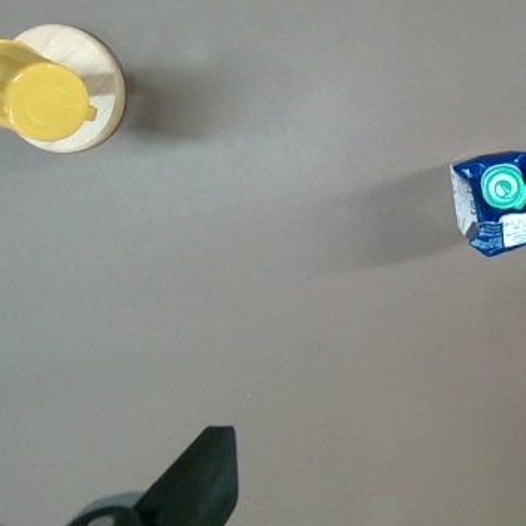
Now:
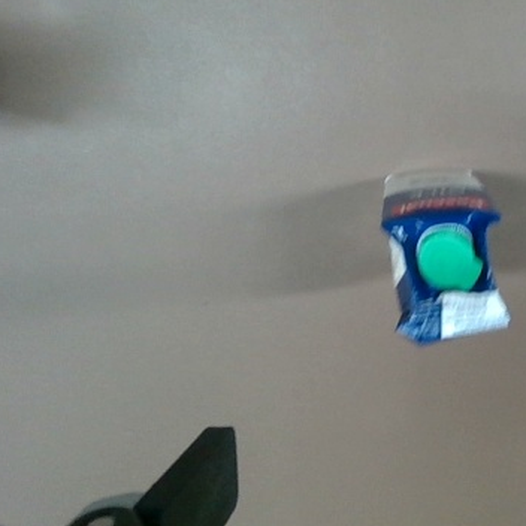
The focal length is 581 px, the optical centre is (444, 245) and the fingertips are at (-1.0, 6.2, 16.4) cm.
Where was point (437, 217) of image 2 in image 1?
[494, 160]
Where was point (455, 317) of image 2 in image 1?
[513, 233]
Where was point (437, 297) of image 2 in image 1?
[498, 219]
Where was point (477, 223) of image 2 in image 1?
[524, 160]
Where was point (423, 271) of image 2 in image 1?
[486, 197]
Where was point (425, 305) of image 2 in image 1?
[489, 225]
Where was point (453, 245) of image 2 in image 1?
[508, 177]
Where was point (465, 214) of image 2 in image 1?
[515, 156]
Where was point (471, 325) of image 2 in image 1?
out of view
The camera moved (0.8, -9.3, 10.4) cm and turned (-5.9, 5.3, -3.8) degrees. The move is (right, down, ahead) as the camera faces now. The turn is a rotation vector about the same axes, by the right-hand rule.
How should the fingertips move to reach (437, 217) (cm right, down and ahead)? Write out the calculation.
Match in image 1: (494, 160)
Lens distortion: small
With the camera's turn undone = (494, 160) rotated by (5.9, -5.3, 3.8) degrees = (448, 100)
Disparity in y = 100 - 217 = -117 px
Pixels from centre = 100 - 245 = -145 px
Depth = (focal length * move down - pixels from centre * move ahead) / disparity = (581 * (-9.3) - (-145) * 10.4) / (-117) = (-5403.3 - (-1508)) / (-117) = -3895.3 / (-117) = 33.3 cm
Right of the camera = (x - centre x) * depth / focal length = (437 - 444) * 33.3 / 581 = -0.4 cm
Down from the camera = (y - centre y) * depth / focal length = (217 - 245) * 33.3 / 581 = -1.6 cm
Offset = (right, down, depth) - fingertips = (-0.4, -1.6, 33.3) - (-1.0, 6.2, 16.4) = (0.6, -7.8, 16.9) cm
Between the fingers? no
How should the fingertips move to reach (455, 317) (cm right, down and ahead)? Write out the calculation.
Match in image 1: (513, 233)
Lens distortion: small
With the camera's turn undone = (513, 233) rotated by (5.9, -5.3, 3.8) degrees = (462, 176)
Disparity in y = 176 - 317 = -141 px
Pixels from centre = 176 - 245 = -69 px
Depth = (focal length * move down - pixels from centre * move ahead) / disparity = (581 * (-9.3) - (-69) * 10.4) / (-141) = (-5403.3 - (-717.6)) / (-141) = -4685.7 / (-141) = 33.2 cm
Right of the camera = (x - centre x) * depth / focal length = (455 - 444) * 33.2 / 581 = 0.6 cm
Down from the camera = (y - centre y) * depth / focal length = (317 - 245) * 33.2 / 581 = 4.1 cm
Offset = (right, down, depth) - fingertips = (0.6, 4.1, 33.2) - (-1.0, 6.2, 16.4) = (1.6, -2.1, 16.8) cm
Between the fingers? no
